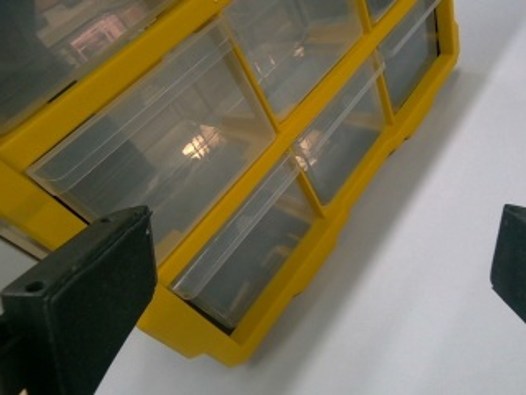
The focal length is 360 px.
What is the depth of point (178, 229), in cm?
20.3
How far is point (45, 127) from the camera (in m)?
0.142
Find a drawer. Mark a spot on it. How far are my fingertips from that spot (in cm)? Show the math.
Where the fingertips would meet: at (315, 221), depth ≈ 11.4 cm
Drawer: at (160, 153), depth ≈ 18.5 cm
Forward = object depth − fingertip depth = 18.5 − 11.4 = 7.1 cm
Right of the fingertips ≈ -7.4 cm
Down from the fingertips ≈ -3.0 cm
Distance = √(forward² + right² + down²) = √(7.1² + (-7.4)² + (-3.0)²) = 10.7 cm
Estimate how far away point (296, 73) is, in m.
0.245
